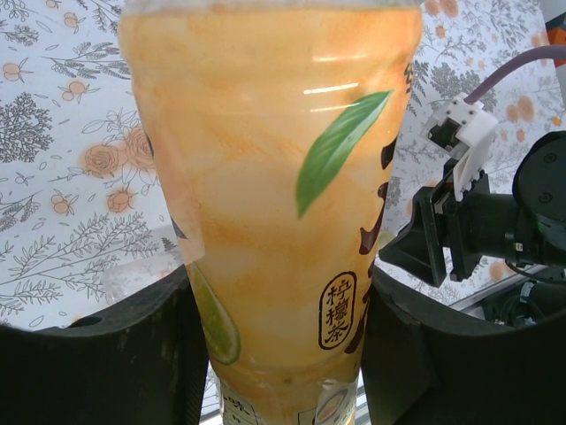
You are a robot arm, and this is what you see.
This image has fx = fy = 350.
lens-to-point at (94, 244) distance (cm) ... 29.7
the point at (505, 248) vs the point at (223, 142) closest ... point at (223, 142)
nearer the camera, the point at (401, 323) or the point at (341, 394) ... point at (401, 323)
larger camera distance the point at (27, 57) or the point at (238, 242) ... point at (27, 57)
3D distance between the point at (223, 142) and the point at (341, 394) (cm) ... 8.8
